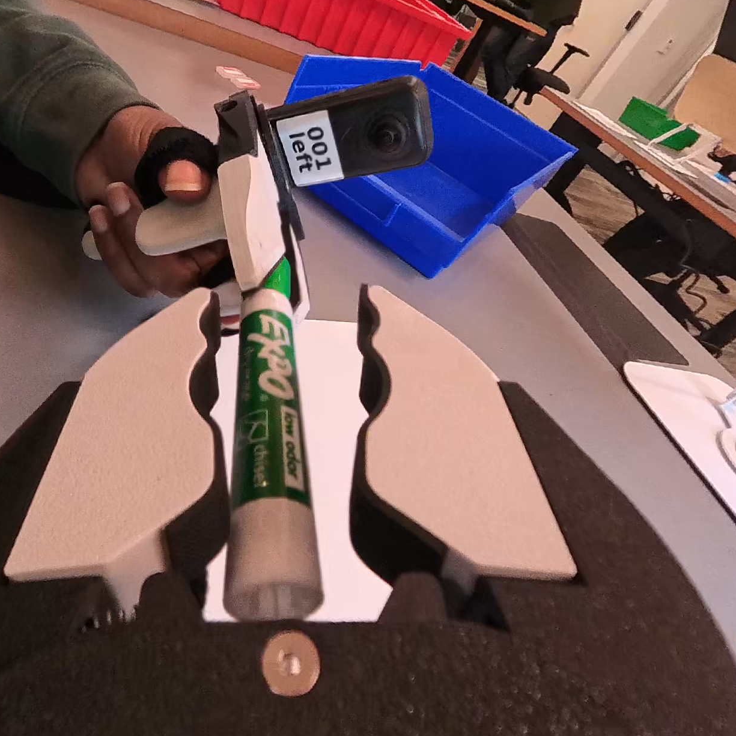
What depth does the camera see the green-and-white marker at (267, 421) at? approx. 108 millimeters
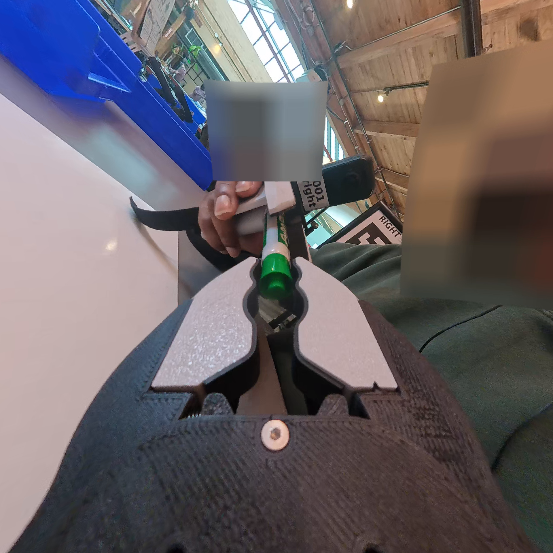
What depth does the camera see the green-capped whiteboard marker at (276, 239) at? approx. 146 millimeters
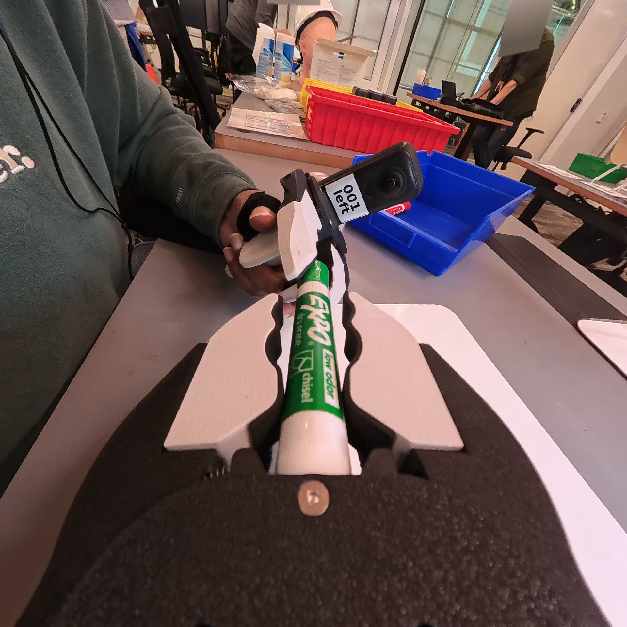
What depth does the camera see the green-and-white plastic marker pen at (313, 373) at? approx. 79 millimeters
